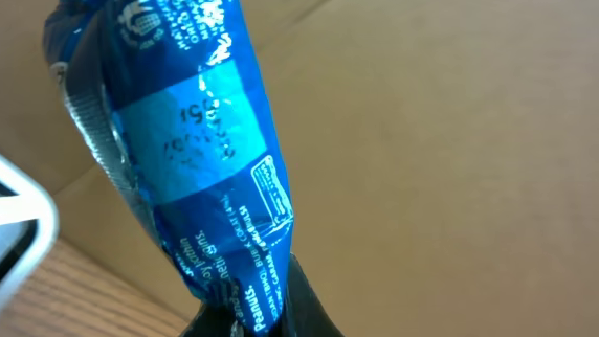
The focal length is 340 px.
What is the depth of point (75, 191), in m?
0.242
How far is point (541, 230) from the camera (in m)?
0.265
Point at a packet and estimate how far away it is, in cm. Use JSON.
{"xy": [152, 58], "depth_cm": 5.5}
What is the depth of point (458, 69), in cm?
19.1
